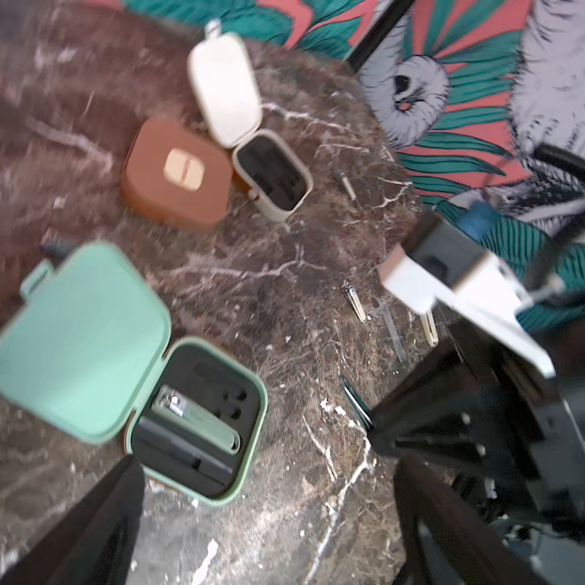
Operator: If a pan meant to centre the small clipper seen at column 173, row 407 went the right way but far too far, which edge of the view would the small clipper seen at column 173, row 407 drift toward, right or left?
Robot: right
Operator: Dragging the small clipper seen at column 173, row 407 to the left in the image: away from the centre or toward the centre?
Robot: away from the centre
